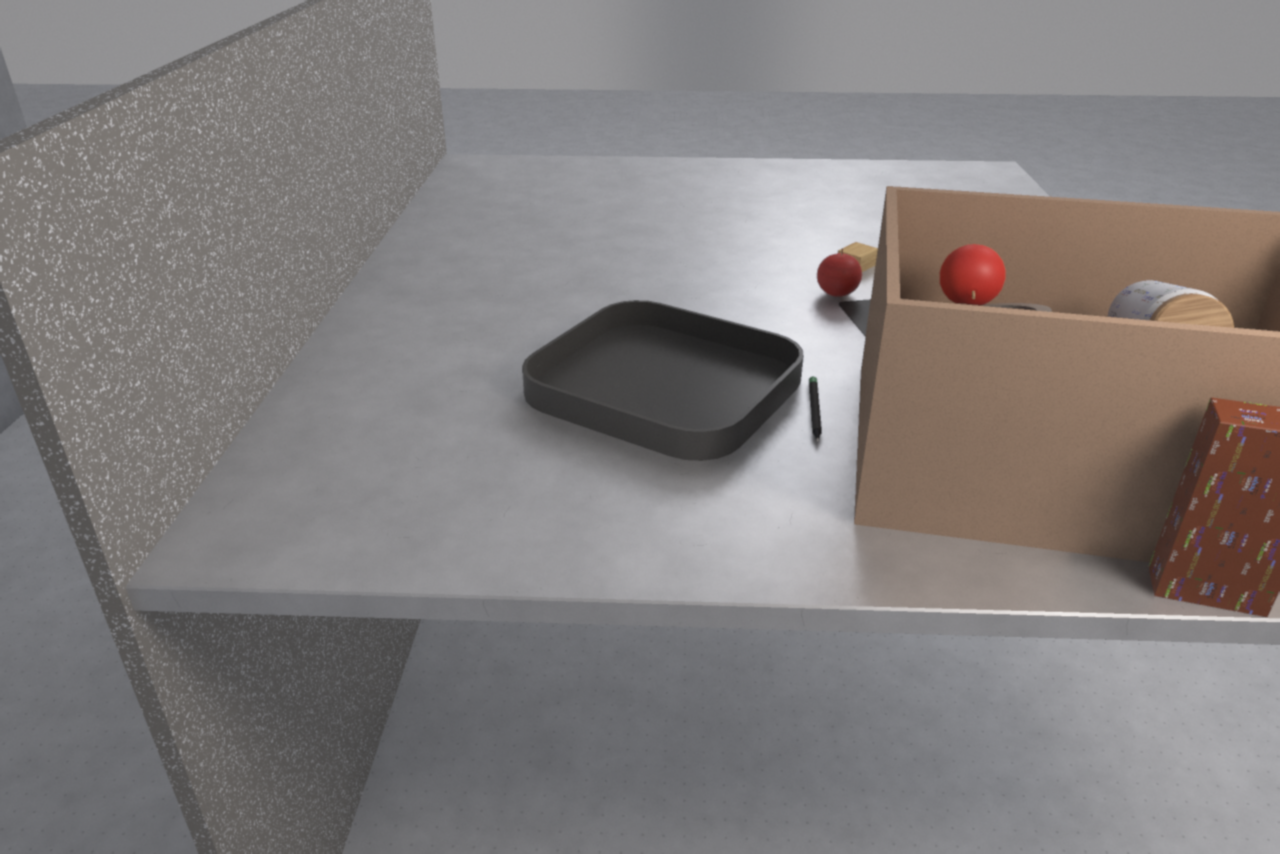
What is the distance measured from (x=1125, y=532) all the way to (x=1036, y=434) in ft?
0.412

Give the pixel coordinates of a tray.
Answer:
(664,378)

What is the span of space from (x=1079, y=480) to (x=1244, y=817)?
95.9 centimetres

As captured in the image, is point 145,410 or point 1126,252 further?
point 1126,252

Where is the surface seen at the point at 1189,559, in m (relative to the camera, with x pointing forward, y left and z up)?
(0.766, -0.438, -0.106)

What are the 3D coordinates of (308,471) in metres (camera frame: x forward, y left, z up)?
(0.946, 0.327, -0.044)

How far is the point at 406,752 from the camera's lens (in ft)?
4.946

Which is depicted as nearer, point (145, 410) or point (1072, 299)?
point (145, 410)

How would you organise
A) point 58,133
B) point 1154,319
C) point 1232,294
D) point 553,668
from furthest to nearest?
point 553,668 > point 1232,294 > point 1154,319 > point 58,133

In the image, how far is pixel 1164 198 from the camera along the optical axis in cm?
376.8

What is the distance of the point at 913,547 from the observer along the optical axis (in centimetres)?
84.7

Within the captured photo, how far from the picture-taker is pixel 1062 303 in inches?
40.22

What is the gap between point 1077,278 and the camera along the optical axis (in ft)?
3.295

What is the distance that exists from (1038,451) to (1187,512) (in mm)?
117

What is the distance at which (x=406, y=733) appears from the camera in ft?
5.050

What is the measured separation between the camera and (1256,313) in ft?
3.230

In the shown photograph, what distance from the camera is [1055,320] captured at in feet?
2.416

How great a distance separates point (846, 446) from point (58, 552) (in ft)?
5.518
